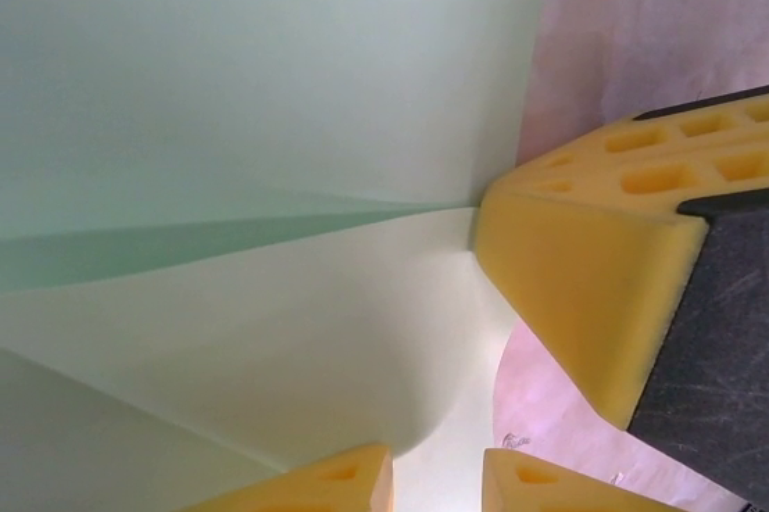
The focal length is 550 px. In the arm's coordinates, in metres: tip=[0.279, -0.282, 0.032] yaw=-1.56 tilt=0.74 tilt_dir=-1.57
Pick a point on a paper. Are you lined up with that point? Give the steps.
Paper: pixel (297, 351)
Spot straight below the gripper: (377, 418)
Error right in the picture: about -0.014 m
Error up in the picture: about 0.022 m
Picture right, in the arm's axes = (cos(yaw), sin(yaw)) = (cos(-1.56), sin(-1.56)) = (0.011, -1.000)
Picture up, in the arm's axes = (-sin(yaw), cos(yaw)) = (1.000, 0.011)
Move = error right * picture right + error up * picture up = -0.014 * (0.011, -1.000) + 0.022 * (1.000, 0.011) = (0.022, 0.014) m
New position = tip + move = (0.279, -0.282) + (0.022, 0.014) = (0.301, -0.268) m
Distance to move = sqrt(0.022^2 + 0.014^2) = 0.026 m
Lined up (within 0.02 m)? 0.026 >= 0.02, so no
